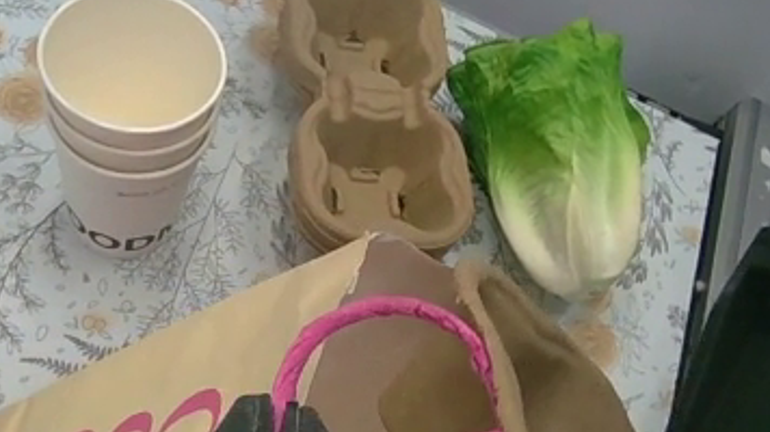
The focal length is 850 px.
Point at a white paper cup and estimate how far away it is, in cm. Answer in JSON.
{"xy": [133, 61], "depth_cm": 40.7}
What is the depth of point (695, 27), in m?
0.65
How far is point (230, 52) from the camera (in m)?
0.60
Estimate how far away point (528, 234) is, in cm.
52.9
